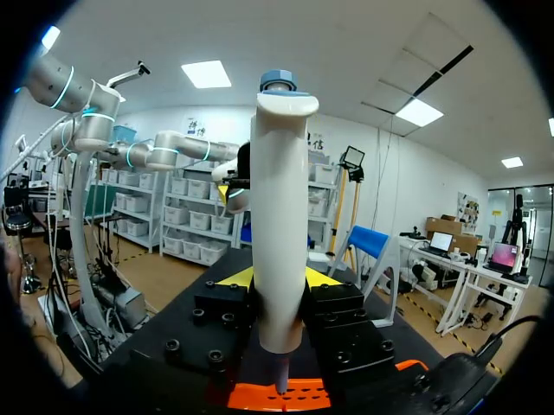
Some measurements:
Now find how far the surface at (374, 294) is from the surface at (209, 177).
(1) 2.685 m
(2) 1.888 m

1

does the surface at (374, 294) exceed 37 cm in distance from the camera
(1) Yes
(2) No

1

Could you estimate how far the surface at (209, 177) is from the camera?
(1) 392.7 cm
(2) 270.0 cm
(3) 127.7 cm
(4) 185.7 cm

2

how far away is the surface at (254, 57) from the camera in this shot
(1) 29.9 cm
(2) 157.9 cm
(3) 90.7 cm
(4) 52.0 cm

2

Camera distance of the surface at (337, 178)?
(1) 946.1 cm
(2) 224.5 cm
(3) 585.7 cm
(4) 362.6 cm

2

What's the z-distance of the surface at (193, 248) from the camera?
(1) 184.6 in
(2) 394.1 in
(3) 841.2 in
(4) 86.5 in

4

